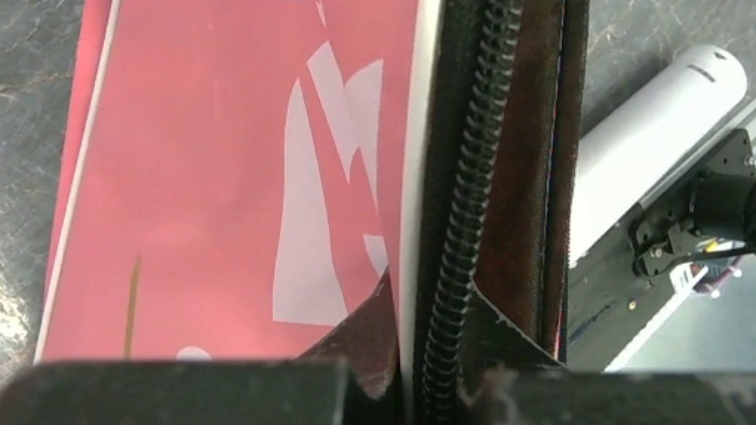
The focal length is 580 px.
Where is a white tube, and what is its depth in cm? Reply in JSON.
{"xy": [626, 154], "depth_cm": 44.3}
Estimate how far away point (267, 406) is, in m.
0.033
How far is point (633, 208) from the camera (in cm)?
53.5
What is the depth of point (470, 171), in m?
0.080
